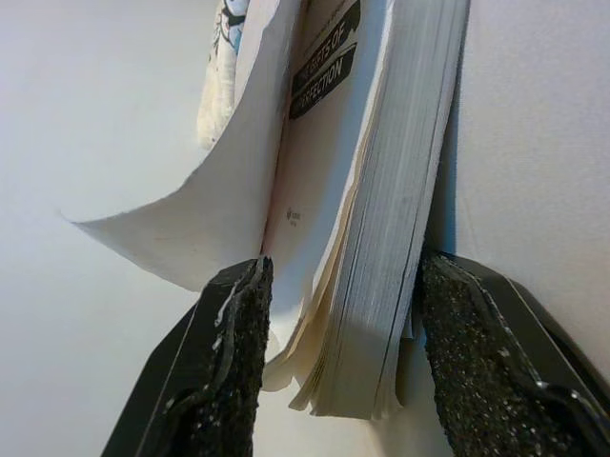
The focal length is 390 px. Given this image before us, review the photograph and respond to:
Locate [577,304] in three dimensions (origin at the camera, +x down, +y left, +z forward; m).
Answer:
(0.013, -0.048, 0.069)

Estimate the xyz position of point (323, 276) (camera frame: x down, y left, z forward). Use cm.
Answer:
(1.2, -0.4, 10.1)

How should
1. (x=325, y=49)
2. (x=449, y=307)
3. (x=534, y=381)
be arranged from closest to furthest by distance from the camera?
(x=534, y=381) → (x=449, y=307) → (x=325, y=49)

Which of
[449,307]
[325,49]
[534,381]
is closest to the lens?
[534,381]

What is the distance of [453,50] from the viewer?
93 mm

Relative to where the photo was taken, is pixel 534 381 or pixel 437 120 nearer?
pixel 534 381

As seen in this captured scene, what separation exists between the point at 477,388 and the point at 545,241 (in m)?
0.03

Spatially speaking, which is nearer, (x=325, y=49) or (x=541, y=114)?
(x=541, y=114)

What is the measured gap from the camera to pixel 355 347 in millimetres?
102

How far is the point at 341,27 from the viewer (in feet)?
0.42

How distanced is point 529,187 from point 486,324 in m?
0.03

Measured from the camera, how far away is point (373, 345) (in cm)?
10.2

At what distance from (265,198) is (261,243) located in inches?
1.07

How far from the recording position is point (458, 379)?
76mm

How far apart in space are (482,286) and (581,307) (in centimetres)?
1.6

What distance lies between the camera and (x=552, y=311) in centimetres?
7.2

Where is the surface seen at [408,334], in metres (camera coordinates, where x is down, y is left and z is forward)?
(0.027, -0.026, 0.100)

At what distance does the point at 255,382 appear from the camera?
0.07 metres

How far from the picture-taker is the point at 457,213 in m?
0.10

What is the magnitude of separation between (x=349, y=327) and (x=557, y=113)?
0.215ft

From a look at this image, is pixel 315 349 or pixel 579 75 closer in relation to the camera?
pixel 579 75

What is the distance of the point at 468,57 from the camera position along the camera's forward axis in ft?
0.30
